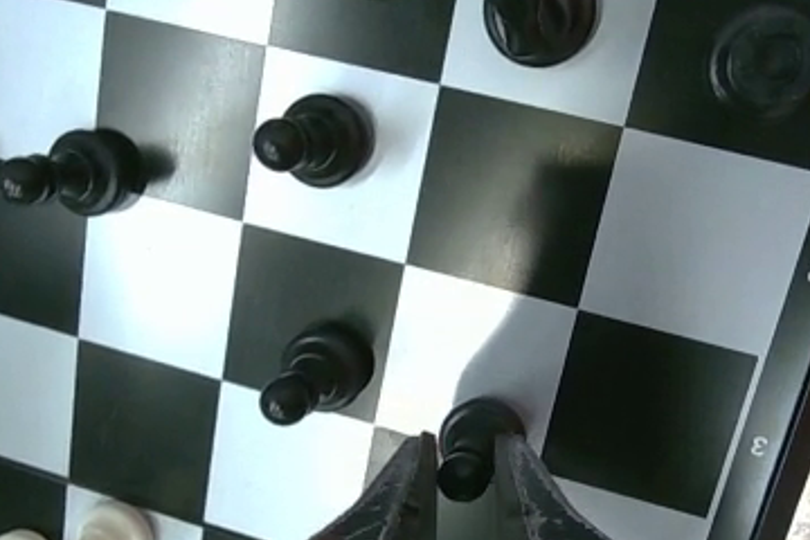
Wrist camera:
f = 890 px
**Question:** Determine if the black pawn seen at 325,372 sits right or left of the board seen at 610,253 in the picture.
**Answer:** left

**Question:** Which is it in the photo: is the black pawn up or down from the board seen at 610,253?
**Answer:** down

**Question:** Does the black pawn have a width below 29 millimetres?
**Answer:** yes

